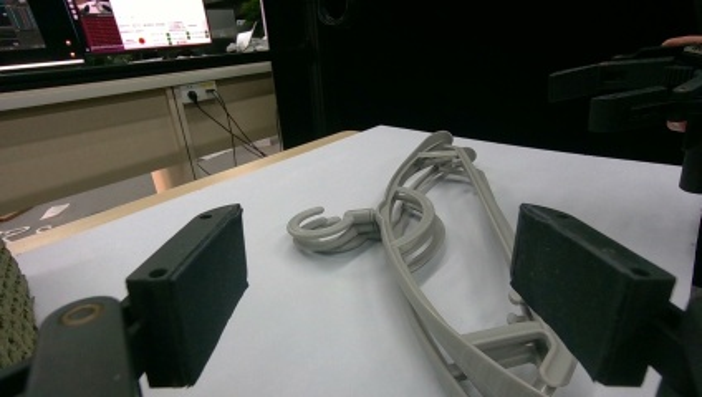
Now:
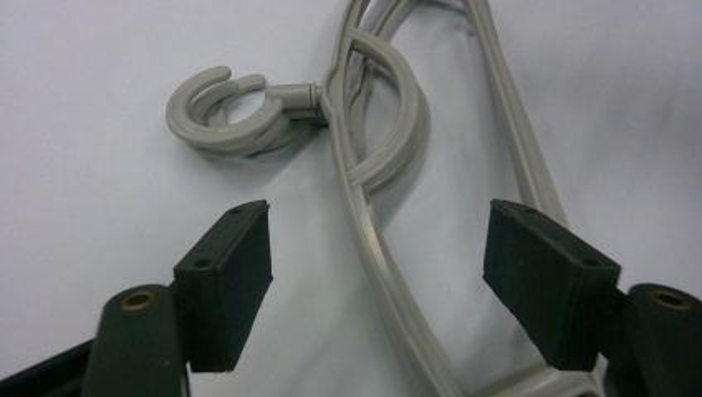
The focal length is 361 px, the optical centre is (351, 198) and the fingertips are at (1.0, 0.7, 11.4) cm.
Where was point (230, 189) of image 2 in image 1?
[317, 270]
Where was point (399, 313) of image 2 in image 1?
[424, 321]
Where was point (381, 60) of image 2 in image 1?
[412, 199]
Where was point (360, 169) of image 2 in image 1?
[398, 241]
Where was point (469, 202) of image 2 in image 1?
[477, 277]
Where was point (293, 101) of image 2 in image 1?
[360, 218]
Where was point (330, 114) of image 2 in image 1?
[380, 220]
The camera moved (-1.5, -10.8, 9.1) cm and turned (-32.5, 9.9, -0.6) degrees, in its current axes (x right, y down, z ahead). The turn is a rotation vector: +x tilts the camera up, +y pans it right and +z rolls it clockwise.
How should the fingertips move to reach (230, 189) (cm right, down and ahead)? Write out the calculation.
In image 1: (317, 270)
Lens distortion: small
With the camera's turn undone = (317, 270) rotated by (32.5, -9.9, 0.6) degrees = (247, 55)
Disparity in y = 55 - 189 = -134 px
Pixels from centre = 55 - 198 = -143 px
Depth = (focal length * move down - pixels from centre * move ahead) / disparity = (361 * (-10.8) - (-143) * 9.1) / (-134) = (-3898.8 - (-1301.3)) / (-134) = -2597.5 / (-134) = 19.4 cm
Right of the camera = (x - centre x) * depth / focal length = (230 - 351) * 19.4 / 361 = -6.5 cm
Down from the camera = (y - centre y) * depth / focal length = (189 - 198) * 19.4 / 361 = -0.5 cm
From the fingertips = (right, down, depth) - fingertips = (-6.5, -0.5, 19.4) - (1.0, 0.7, 11.4) = (-7.5, -1.2, 8.0) cm
If I closed now, would that point be between the fingertips? no
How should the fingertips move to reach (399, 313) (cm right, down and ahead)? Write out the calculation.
In image 1: (424, 321)
Lens distortion: small
With the camera's turn undone = (424, 321) rotated by (32.5, -9.9, 0.6) degrees = (358, 110)
Disparity in y = 110 - 313 = -203 px
Pixels from centre = 110 - 198 = -88 px
Depth = (focal length * move down - pixels from centre * move ahead) / disparity = (361 * (-10.8) - (-88) * 9.1) / (-203) = (-3898.8 - (-800.8)) / (-203) = -3098 / (-203) = 15.3 cm
Right of the camera = (x - centre x) * depth / focal length = (399 - 351) * 15.3 / 361 = 2.0 cm
Down from the camera = (y - centre y) * depth / focal length = (313 - 198) * 15.3 / 361 = 4.9 cm
From the fingertips = (right, down, depth) - fingertips = (2.0, 4.9, 15.3) - (1.0, 0.7, 11.4) = (1.0, 4.2, 3.9) cm
If I closed now, would that point be between the fingertips? no
